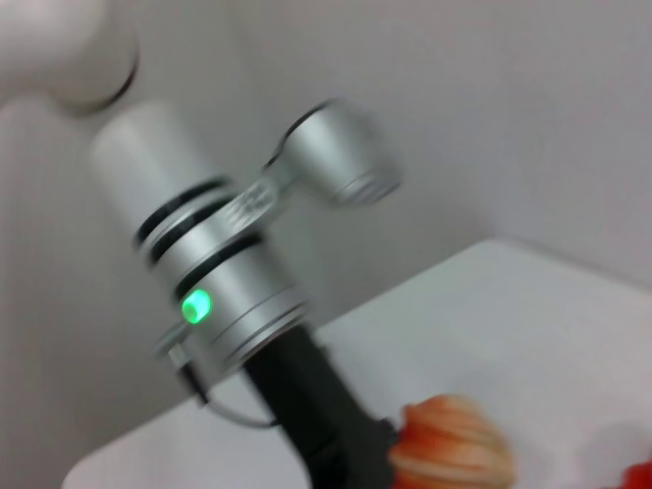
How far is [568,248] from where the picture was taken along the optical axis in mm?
634

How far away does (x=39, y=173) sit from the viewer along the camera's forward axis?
1125 millimetres

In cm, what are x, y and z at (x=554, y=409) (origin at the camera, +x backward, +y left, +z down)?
(-48.4, -17.2, 12.7)

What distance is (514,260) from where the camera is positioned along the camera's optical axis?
0.712 meters

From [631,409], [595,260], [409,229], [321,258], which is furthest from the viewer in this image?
[321,258]

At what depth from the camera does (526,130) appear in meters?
0.606

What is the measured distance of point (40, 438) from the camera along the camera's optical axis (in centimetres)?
145.6

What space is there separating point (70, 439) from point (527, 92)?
4.374ft

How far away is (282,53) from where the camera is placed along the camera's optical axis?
1023 mm

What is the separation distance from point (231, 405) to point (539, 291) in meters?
0.346

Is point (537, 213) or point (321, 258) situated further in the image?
point (321, 258)

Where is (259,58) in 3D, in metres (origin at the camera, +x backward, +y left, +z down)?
(-1.125, 0.134, -0.340)

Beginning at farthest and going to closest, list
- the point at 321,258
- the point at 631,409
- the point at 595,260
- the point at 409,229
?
the point at 321,258, the point at 409,229, the point at 595,260, the point at 631,409

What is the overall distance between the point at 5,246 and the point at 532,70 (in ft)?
3.451

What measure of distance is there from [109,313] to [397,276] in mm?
631

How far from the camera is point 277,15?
96.9 cm

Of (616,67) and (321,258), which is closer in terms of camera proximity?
(616,67)

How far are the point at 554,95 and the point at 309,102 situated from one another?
53.7cm

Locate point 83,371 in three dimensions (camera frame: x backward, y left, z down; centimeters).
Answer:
(-136.6, 54.9, 27.6)

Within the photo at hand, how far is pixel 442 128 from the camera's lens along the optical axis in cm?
72.7

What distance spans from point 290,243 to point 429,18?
620 millimetres

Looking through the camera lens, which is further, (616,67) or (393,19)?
(393,19)

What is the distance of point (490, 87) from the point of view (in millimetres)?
620
